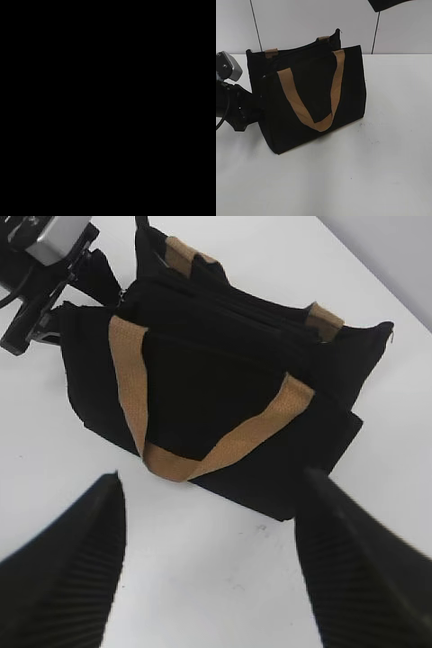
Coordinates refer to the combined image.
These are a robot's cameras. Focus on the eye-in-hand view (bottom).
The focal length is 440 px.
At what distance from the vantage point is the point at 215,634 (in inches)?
16.24

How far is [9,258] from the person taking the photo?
1.127 feet

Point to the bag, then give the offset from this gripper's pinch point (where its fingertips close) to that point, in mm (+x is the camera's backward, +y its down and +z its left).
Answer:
[225,396], offset (-208, -48, -8)

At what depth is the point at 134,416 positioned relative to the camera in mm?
378

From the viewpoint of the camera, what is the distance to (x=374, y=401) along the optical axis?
49.9 centimetres

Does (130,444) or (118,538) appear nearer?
(118,538)

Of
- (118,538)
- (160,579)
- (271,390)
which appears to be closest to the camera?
(118,538)

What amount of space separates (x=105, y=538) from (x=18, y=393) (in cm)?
42.0

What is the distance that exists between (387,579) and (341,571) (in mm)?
18

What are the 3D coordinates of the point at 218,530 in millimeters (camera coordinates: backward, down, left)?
(-441, 97, -3)

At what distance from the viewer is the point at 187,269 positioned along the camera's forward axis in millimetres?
326

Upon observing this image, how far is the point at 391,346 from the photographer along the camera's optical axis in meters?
0.524

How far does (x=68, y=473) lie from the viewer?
44.9 cm

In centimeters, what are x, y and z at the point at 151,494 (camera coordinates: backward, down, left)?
(-44.7, 6.3, 6.5)

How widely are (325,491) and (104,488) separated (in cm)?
5.3

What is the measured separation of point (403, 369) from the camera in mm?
515

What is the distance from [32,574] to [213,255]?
1.739ft

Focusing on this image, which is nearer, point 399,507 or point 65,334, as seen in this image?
point 65,334
